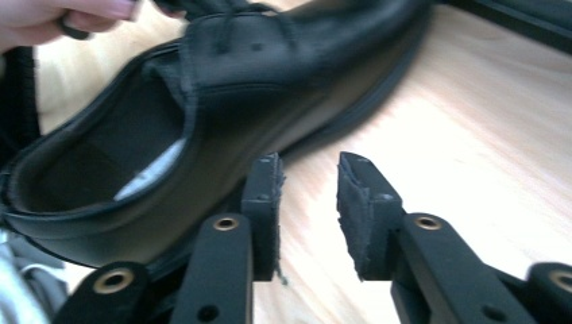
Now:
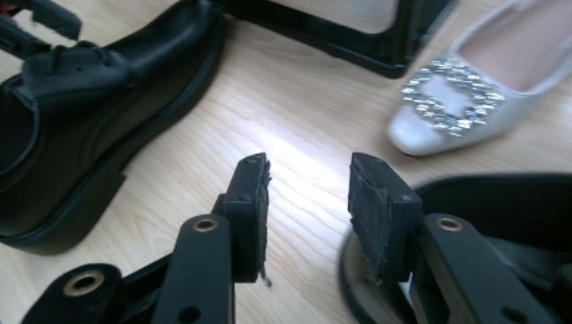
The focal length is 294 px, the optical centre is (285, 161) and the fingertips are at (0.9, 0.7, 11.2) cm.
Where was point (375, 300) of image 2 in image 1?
out of view
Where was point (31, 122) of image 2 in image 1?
[181, 127]
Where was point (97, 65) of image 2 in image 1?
[276, 45]
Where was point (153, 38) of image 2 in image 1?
[346, 12]
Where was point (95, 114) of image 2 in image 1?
[259, 122]
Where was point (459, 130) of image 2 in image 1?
out of view
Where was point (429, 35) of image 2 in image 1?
out of view
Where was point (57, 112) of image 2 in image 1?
[216, 116]
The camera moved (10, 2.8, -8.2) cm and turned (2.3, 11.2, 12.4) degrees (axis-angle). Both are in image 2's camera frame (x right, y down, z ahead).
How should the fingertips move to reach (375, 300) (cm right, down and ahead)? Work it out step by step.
Match in image 1: out of view, so can't triangulate
Depth by eye ≈ 18.0 cm
Right of the camera = (x − centre x) × depth ÷ focal length = (375 − 285) × 18.0 ÷ 294 = 5.5 cm
Down from the camera = (y − centre y) × depth ÷ focal length = (300 − 161) × 18.0 ÷ 294 = 8.5 cm
Offset = (right, down, depth) − fingertips = (5.5, 8.5, 18.0) − (0.9, 0.7, 11.2) = (4.6, 7.8, 6.8) cm
If I closed now, would that point be between the fingertips? no
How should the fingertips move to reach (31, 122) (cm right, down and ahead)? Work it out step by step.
Match in image 1: (181, 127)
Lens distortion: small
Corrected for the turn = (181, 127) rotated by (-2.3, -11.2, -12.4) degrees = (107, 168)
Disparity in x = 107 − 31 = 76 px
Pixels from centre = 107 − 285 = -178 px
Depth = (focal length × move right − pixels from centre × move ahead) ÷ disparity = (294 × 10 − (-178) × (-8.2)) ÷ 76 = (2940 − 1459.6) ÷ 76 = 1480.4 ÷ 76 = 19.5 cm
Right of the camera ≈ -17.0 cm
Down from the camera ≈ -2.6 cm
Offset = (right, down, depth) − fingertips = (-17.0, -2.6, 19.5) − (0.9, 0.7, 11.2) = (-17.9, -3.3, 8.3) cm
If I closed now, would that point be between the fingertips? no
